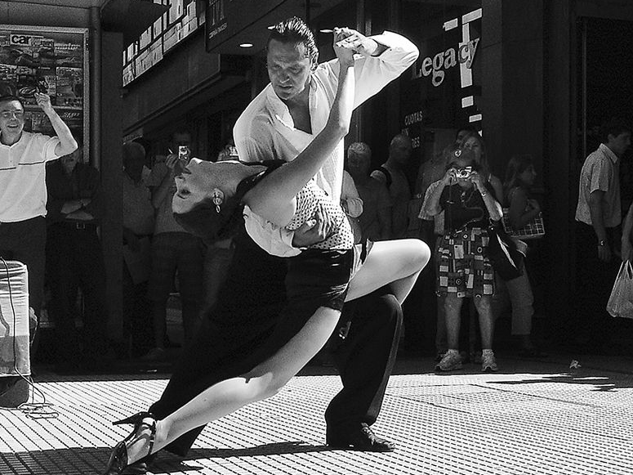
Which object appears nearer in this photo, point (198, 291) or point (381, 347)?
point (381, 347)

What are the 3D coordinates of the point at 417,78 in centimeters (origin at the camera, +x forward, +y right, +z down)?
(1177, 111, -174)

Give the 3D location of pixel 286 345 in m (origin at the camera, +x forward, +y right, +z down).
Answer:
(4.01, -0.11, 0.40)

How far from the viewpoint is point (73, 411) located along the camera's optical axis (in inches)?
228

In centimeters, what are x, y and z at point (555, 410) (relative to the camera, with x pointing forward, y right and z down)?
(580, 129, 93)

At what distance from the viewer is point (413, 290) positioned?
944cm

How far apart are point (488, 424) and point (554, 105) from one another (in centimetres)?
557

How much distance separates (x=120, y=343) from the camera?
9.16 metres

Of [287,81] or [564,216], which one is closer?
[287,81]

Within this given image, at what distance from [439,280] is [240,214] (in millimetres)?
4764

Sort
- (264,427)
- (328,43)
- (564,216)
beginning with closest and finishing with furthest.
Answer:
(264,427) < (564,216) < (328,43)

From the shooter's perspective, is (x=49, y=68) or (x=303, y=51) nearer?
(x=303, y=51)

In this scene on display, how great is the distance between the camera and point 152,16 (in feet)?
30.1

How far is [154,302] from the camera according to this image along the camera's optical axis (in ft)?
29.8

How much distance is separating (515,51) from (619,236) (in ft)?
7.21

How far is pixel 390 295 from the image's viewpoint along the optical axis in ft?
14.8

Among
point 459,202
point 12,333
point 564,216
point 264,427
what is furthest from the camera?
point 564,216

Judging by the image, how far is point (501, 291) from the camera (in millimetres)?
9412

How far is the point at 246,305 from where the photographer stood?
423cm

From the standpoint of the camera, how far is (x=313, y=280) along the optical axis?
406 centimetres

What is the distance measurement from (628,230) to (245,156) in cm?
510

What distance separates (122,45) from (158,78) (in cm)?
1122

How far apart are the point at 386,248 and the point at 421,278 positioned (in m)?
5.06
